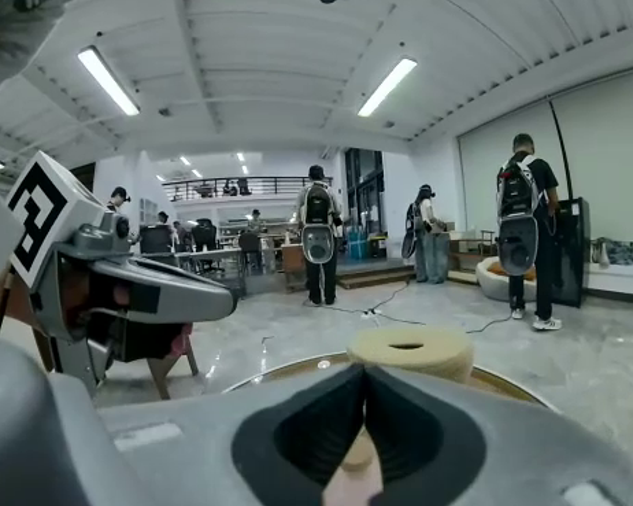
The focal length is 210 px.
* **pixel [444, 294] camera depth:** 240.3 centimetres.
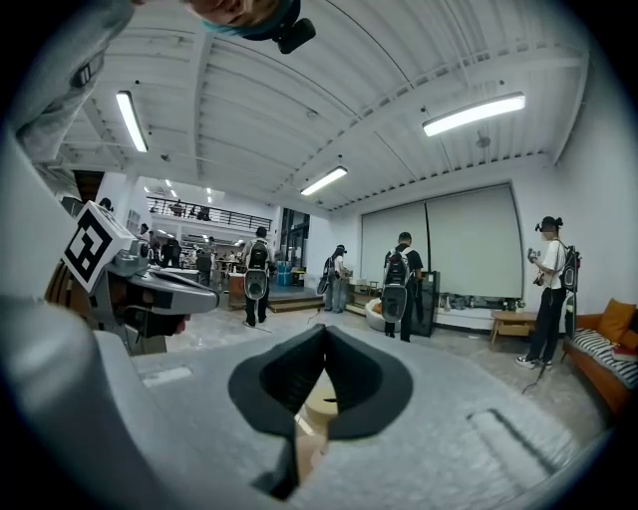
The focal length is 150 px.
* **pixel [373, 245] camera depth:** 405.2 centimetres.
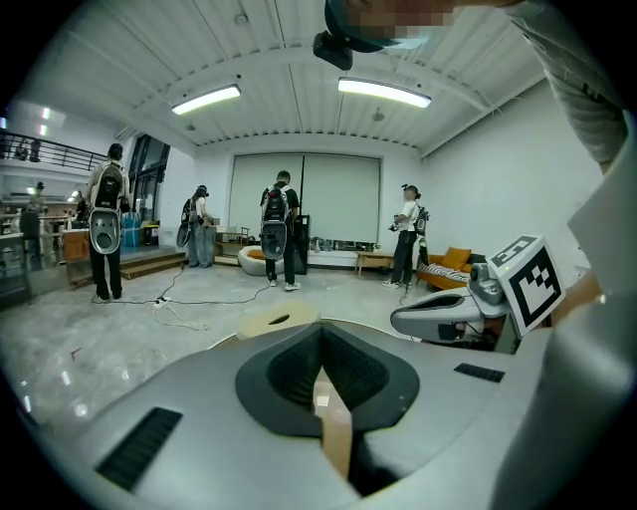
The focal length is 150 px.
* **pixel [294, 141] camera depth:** 302.7 centimetres.
